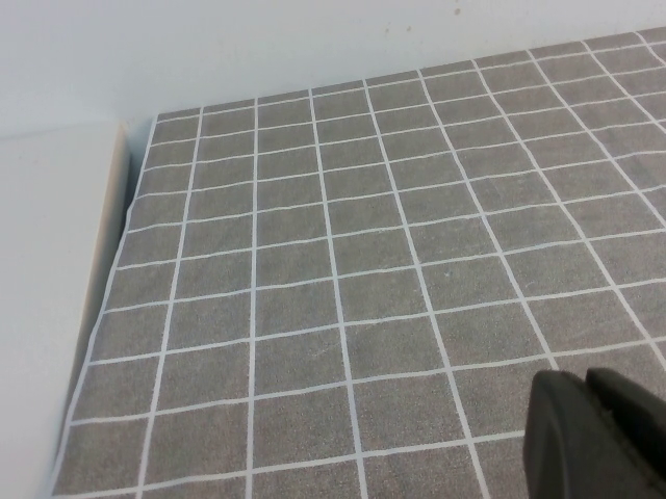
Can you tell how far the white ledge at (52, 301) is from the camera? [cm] About 38.7 cm
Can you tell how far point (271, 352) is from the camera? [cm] About 33.4 cm
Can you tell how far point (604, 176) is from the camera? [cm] About 42.2 cm
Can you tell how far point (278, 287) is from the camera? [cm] About 37.4 cm
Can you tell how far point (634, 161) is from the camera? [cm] About 43.1 cm
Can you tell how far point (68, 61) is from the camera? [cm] About 52.9 cm
